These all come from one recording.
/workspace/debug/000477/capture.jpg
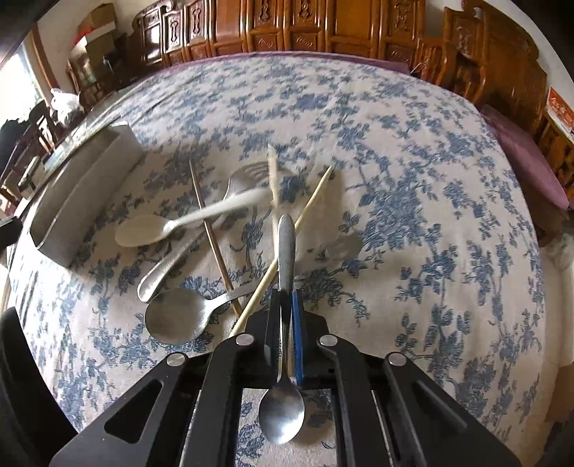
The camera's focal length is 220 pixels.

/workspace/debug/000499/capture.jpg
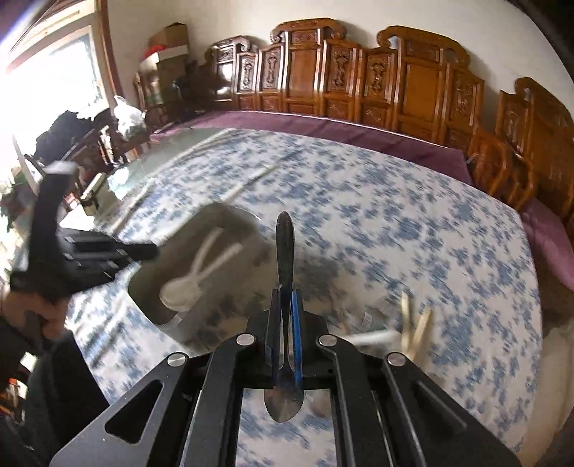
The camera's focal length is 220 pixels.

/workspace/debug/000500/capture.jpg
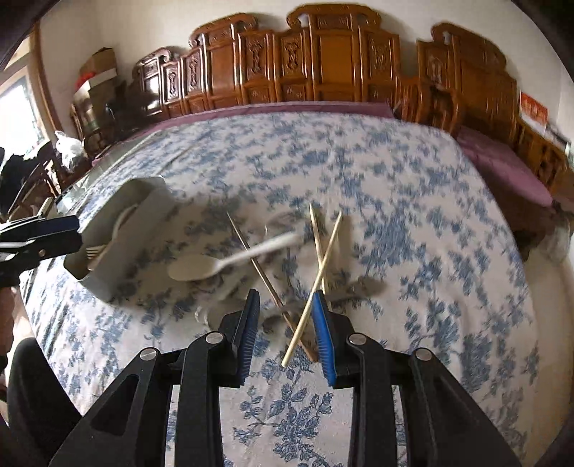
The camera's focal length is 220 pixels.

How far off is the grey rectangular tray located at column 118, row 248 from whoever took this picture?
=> 0.229 metres
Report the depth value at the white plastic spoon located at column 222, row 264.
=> 0.242 metres
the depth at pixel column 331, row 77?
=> 0.937 metres
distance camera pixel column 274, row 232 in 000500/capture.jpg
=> 0.269 metres
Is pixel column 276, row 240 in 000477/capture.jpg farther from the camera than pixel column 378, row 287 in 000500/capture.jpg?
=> nope
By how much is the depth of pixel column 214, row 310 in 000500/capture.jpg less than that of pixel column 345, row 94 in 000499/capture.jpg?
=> 0.819 metres
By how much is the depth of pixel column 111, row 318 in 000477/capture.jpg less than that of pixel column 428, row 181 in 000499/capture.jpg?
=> 0.309 metres
